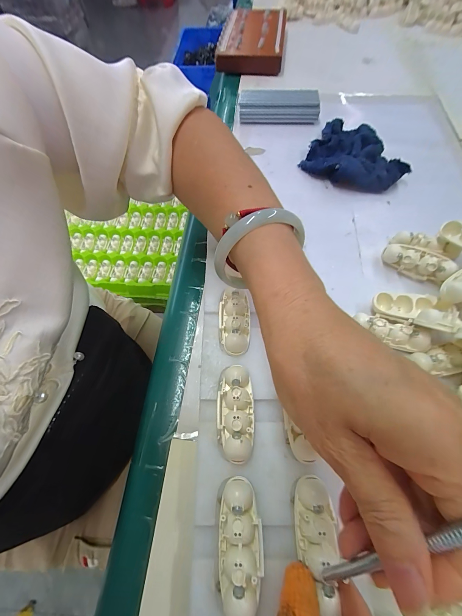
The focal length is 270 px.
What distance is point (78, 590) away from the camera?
778 millimetres

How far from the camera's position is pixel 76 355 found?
10.88 inches

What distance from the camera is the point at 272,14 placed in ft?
1.783

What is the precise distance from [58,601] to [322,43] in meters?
1.643

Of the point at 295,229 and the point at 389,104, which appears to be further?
the point at 389,104

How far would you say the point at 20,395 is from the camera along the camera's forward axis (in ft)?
0.643

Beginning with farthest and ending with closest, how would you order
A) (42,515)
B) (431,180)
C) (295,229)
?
(431,180)
(42,515)
(295,229)

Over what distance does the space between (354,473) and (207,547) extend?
11.5 centimetres

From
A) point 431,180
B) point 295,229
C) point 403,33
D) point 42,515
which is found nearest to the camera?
point 295,229

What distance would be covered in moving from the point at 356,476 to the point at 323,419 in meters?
0.024

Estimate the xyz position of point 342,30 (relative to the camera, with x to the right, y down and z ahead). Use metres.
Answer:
(0.252, -0.629, 0.615)

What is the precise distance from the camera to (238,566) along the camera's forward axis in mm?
145

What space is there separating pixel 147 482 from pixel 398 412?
179 mm

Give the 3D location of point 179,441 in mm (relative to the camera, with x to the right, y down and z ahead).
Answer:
(-39, 101, 207)

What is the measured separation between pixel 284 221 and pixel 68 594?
3.848 feet

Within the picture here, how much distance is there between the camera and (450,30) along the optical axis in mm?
557

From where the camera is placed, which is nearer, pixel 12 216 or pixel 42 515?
pixel 12 216

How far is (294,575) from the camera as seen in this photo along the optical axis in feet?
0.473

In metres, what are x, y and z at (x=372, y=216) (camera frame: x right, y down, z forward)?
(0.164, -0.106, 0.316)

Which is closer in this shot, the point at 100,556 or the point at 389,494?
the point at 389,494

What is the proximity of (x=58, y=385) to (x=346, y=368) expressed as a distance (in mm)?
262

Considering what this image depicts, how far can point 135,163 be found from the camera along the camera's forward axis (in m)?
0.212

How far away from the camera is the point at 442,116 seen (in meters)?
0.389
